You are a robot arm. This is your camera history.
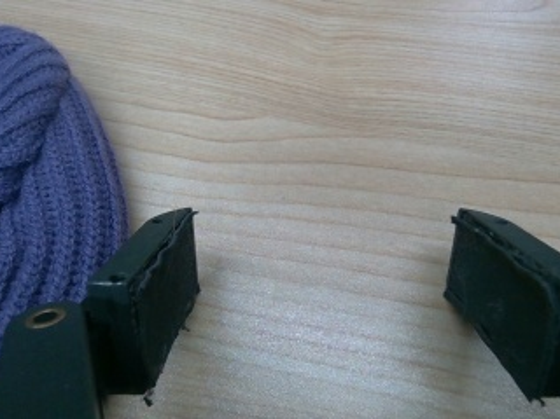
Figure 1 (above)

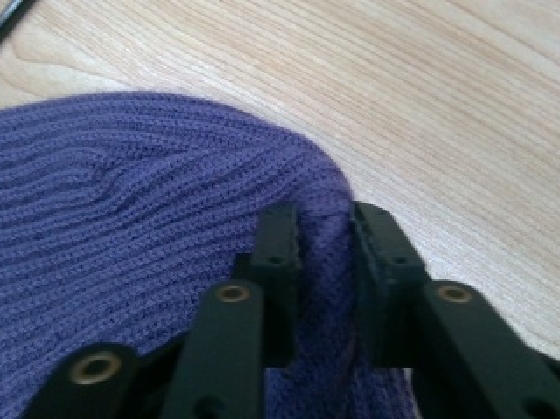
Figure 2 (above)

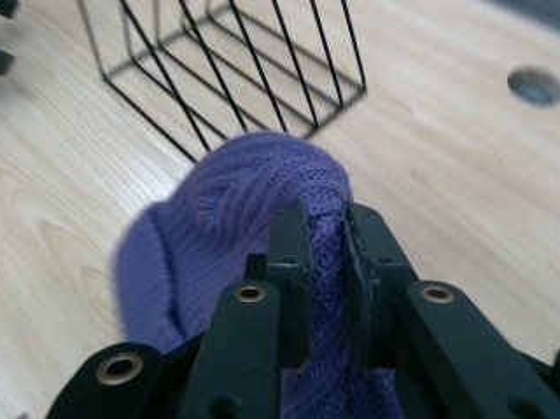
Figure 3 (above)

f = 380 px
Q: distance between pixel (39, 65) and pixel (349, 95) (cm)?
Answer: 30.7 cm
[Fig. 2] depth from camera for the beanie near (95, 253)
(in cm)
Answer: 10.8 cm
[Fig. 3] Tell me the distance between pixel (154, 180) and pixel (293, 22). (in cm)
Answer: 22.8 cm
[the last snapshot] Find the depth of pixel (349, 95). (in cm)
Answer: 34.0 cm
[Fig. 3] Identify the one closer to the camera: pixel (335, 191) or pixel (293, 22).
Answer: pixel (335, 191)
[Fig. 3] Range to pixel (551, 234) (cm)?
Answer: 26.7 cm
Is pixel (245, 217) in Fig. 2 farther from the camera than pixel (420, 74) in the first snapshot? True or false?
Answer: false
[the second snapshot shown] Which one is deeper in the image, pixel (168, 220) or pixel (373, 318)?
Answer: pixel (168, 220)
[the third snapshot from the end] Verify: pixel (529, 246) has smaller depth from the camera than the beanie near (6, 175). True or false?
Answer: true
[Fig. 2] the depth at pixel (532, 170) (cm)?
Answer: 11.9 cm
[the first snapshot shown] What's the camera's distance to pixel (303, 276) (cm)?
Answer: 10.5 cm
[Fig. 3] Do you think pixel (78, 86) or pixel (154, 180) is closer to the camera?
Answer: pixel (154, 180)
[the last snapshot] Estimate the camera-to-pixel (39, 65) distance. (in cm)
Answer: 38.2 cm
